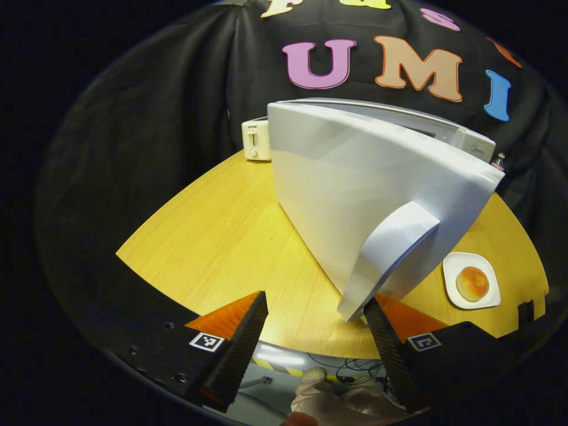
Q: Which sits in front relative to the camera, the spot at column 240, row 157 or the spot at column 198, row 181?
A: The spot at column 198, row 181
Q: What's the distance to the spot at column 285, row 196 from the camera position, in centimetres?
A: 33.8 cm
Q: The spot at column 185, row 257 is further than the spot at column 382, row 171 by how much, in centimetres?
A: 21.7 cm
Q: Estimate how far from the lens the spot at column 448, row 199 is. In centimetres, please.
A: 6.2 cm
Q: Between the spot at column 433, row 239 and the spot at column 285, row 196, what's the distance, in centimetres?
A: 27.8 cm
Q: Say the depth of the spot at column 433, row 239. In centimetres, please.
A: 7.6 cm
